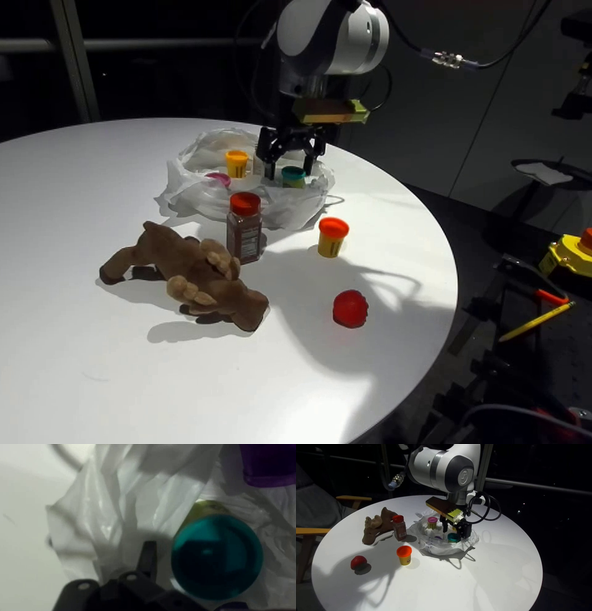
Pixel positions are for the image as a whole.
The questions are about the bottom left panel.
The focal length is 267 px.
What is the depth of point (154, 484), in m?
0.133
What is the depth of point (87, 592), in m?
0.102
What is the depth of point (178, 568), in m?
0.144
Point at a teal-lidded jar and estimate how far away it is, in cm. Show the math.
Location: (216, 559)
Endpoints: (176, 580), (255, 534)
Apparent size = √((255 - 176)² + (580 - 534)²) = 91 px
Physical size ≈ 4.9 cm
Depth = focal length × physical size / apparent size = 267 × 4.9 / 91 = 14.4 cm
